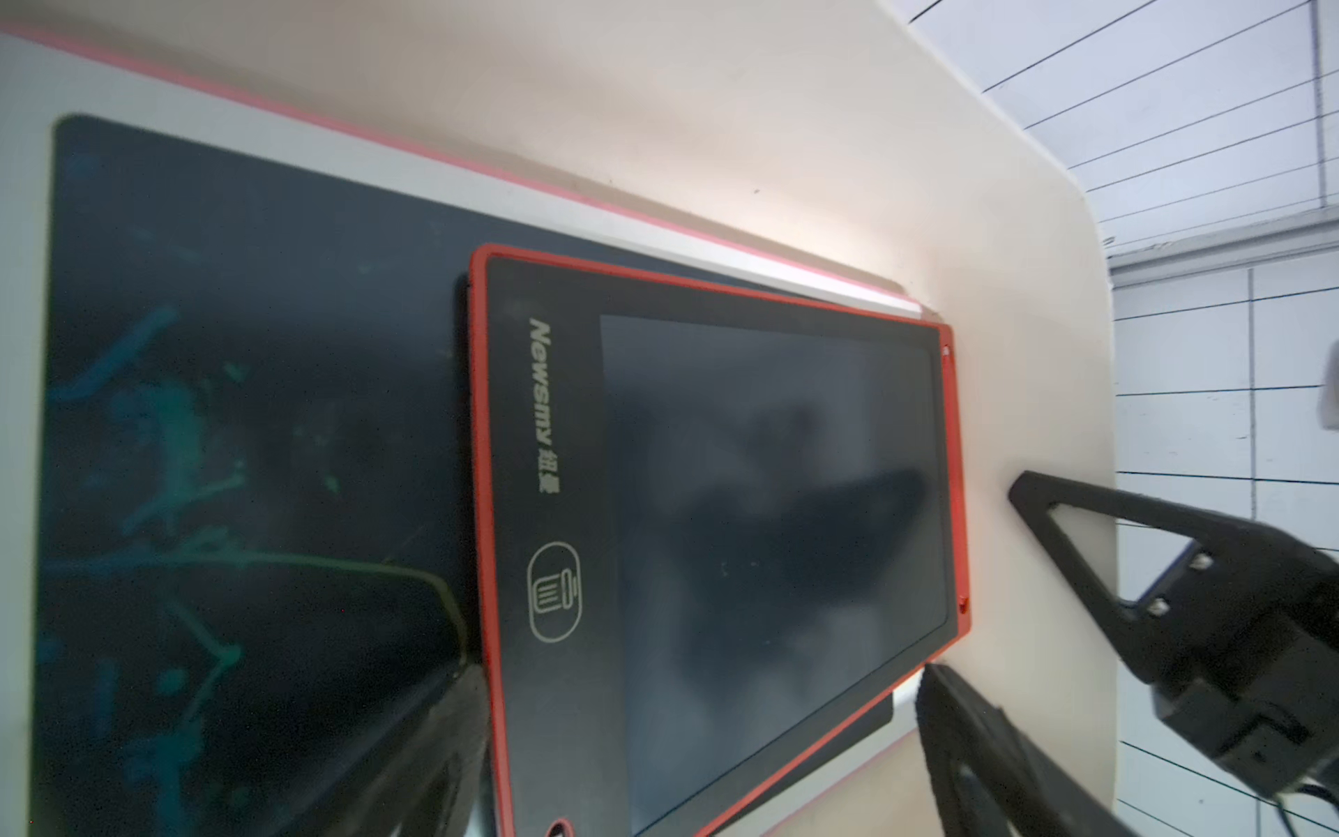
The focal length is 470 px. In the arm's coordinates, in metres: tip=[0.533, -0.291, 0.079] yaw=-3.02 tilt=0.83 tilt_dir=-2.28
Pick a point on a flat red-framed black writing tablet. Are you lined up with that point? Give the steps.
Flat red-framed black writing tablet: at (723, 507)
Spot straight below the gripper: (618, 640)
Offset right in the picture ≈ 0.035 m
Offset up in the picture ≈ 0.029 m
Picture right, in the arm's axes = (cos(yaw), sin(yaw)) = (cos(-3.02), sin(-3.02)) = (-0.993, -0.121)
Picture up, in the arm's axes = (-sin(yaw), cos(yaw)) = (0.121, -0.993)
Move = offset right × picture right + offset up × picture up = 0.035 × (-0.993, -0.121) + 0.029 × (0.121, -0.993) = (-0.031, -0.033) m
Goal = tip + move = (0.533, -0.291) + (-0.031, -0.033) = (0.502, -0.324) m
Length of the move = √((-0.031)² + (-0.033)²) = 0.045 m
Lined up (within 0.02 m)? 0.045 ≥ 0.02, so no
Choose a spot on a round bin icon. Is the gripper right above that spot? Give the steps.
Round bin icon: at (556, 591)
Spot straight below the gripper: (618, 640)
Offset right in the picture ≈ -0.016 m
Offset up in the picture ≈ 0.014 m
Picture right, in the arm's axes = (cos(yaw), sin(yaw)) = (cos(-3.02), sin(-3.02)) = (-0.993, -0.121)
Picture up, in the arm's axes = (-sin(yaw), cos(yaw)) = (0.121, -0.993)
Move = offset right × picture right + offset up × picture up = -0.016 × (-0.993, -0.121) + 0.014 × (0.121, -0.993) = (0.018, -0.012) m
Goal = tip + move = (0.533, -0.291) + (0.018, -0.012) = (0.551, -0.303) m
Length of the move = √(0.018² + (-0.012)²) = 0.022 m
Lined up (within 0.02 m)? 0.022 ≥ 0.02, so no
